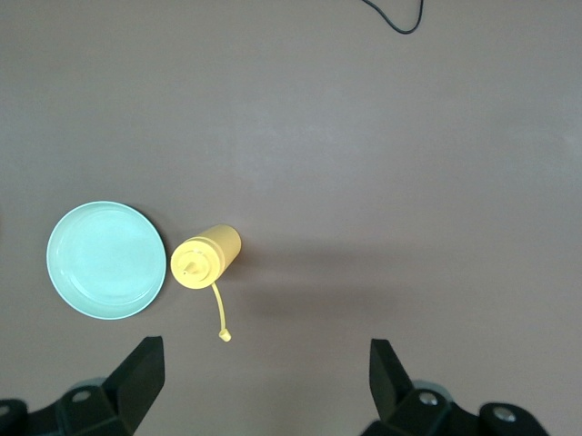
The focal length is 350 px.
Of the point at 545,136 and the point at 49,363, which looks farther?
the point at 49,363

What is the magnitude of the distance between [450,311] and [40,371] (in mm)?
729

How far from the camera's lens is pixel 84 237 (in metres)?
0.588

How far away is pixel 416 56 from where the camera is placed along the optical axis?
565mm

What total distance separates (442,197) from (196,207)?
0.410m

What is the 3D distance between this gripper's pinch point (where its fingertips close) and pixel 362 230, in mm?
447

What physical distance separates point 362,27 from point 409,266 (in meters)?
0.400

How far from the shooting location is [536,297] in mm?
598

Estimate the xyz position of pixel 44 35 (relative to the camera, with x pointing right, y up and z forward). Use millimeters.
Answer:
(-406, 299, 568)

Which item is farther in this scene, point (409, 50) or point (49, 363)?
point (49, 363)

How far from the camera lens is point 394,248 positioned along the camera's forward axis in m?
0.592

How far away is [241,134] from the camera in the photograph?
57.9cm

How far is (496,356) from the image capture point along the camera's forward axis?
23.93 inches

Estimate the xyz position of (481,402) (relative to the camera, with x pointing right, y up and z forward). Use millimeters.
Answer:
(332, -324, 615)

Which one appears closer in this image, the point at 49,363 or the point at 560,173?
the point at 560,173

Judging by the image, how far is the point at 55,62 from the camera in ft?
1.875

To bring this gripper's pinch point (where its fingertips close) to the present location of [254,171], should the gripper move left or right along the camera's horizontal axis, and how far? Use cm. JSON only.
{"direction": "left", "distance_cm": 5.4}

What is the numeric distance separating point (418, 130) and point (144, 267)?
1.677 feet

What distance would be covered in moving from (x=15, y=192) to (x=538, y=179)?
88.0 centimetres

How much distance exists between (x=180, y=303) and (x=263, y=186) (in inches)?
9.76

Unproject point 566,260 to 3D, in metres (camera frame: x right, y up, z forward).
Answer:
(0.465, -0.069, 0.592)

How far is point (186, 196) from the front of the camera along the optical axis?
1.931ft

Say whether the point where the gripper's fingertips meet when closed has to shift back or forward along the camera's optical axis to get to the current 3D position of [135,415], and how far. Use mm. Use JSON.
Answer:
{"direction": "back", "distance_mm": 40}

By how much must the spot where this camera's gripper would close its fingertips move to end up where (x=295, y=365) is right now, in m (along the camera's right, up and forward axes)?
(0.014, -0.196, 0.449)

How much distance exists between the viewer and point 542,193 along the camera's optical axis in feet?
1.910
